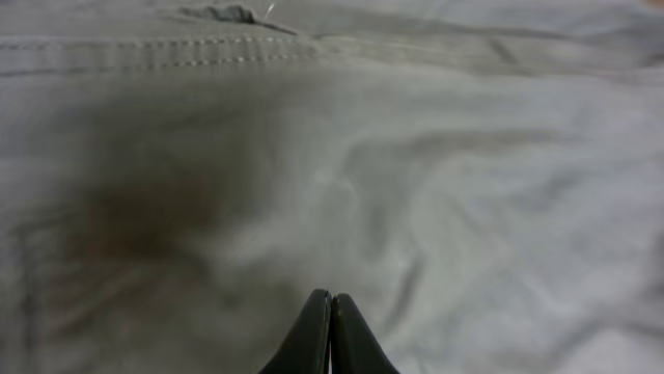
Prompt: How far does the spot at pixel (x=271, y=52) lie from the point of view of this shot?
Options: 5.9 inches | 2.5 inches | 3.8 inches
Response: 5.9 inches

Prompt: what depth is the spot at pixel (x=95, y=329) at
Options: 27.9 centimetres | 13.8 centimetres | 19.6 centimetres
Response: 13.8 centimetres

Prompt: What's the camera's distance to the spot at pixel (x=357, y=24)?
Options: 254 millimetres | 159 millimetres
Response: 159 millimetres

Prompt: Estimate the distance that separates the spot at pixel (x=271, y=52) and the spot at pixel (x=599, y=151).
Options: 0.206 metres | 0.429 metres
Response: 0.206 metres

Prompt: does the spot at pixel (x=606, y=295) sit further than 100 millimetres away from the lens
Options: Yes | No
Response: Yes

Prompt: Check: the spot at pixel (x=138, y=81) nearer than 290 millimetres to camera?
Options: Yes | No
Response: Yes

